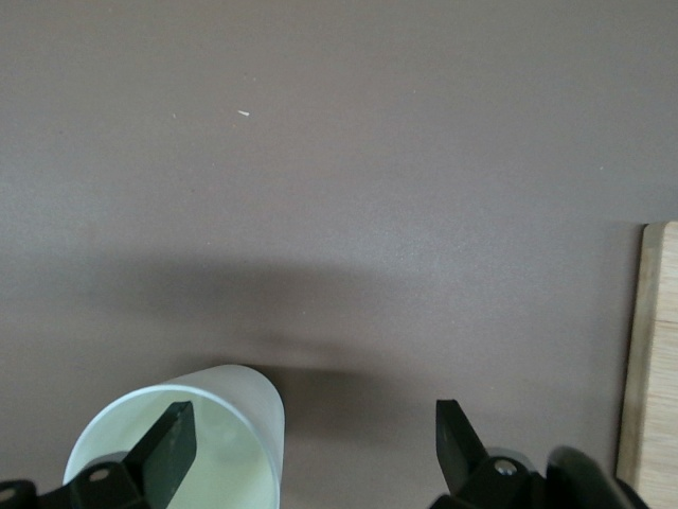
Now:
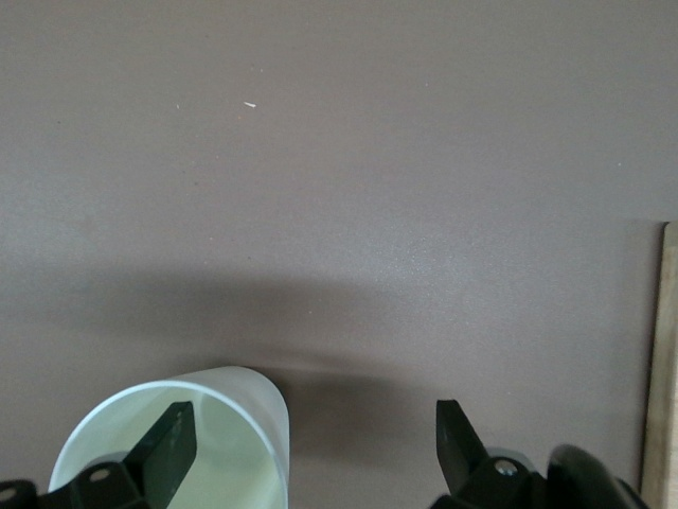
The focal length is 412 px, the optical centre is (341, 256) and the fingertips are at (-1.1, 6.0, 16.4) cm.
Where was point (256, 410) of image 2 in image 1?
[252, 412]
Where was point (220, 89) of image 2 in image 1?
[215, 98]
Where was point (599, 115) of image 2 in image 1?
[582, 119]
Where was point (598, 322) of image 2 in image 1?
[578, 321]
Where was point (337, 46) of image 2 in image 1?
[327, 54]
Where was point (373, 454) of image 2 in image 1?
[368, 441]
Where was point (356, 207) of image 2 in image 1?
[347, 212]
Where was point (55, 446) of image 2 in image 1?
[60, 444]
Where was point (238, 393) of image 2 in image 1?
[235, 395]
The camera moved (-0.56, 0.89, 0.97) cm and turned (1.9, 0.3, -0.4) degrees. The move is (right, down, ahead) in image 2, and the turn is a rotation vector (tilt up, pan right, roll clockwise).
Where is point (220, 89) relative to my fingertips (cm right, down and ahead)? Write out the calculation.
Match in image 1: (215, 98)
Lens distortion: small
Without the rotation = (215, 98) rotated by (-1.9, -0.3, 0.4) degrees = (215, 112)
Parallax in y = 112 − 89 = 23 px
Pixels from centre = 112 − 256 = -144 px
Depth = (focal length × move down − pixels from centre × move ahead) / parallax = (412 × 0.89 − (-144) × 0.97) / 23 = (366.68 − (-139.68)) / 23 = 506.36 / 23 = 22.0 cm
Right of the camera = (x − centre x) × depth / focal length = (220 − 341) × 22.0 / 412 = -6.5 cm
Down from the camera = (y − centre y) × depth / focal length = (89 − 256) × 22.0 / 412 = -8.9 cm
Offset = (right, down, depth) − fingertips = (-6.5, -8.9, 22.0) − (-1.1, 6.0, 16.4) = (-5.4, -14.9, 5.6) cm
If I closed now, would that point be between the fingertips? no
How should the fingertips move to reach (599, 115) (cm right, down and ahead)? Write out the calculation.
Match in image 1: (582, 119)
Lens distortion: small
Without the rotation = (582, 119) rotated by (-1.9, -0.3, 0.4) degrees = (578, 136)
Parallax in x = 578 − 599 = -21 px
Pixels from centre = 578 − 341 = 237 px
Depth = (focal length × move right − pixels from centre × move ahead) / parallax = (412 × (-0.56) − 237 × 0.97) / (-21) = (-230.72 − 229.89) / (-21) = -460.61 / (-21) = 21.9 cm
Right of the camera ≈ 13.9 cm
Down from the camera ≈ -7.6 cm
Offset = (right, down, depth) − fingertips = (13.9, -7.6, 21.9) − (-1.1, 6.0, 16.4) = (15.0, -13.6, 5.5) cm
If I closed now, would that point be between the fingertips? no
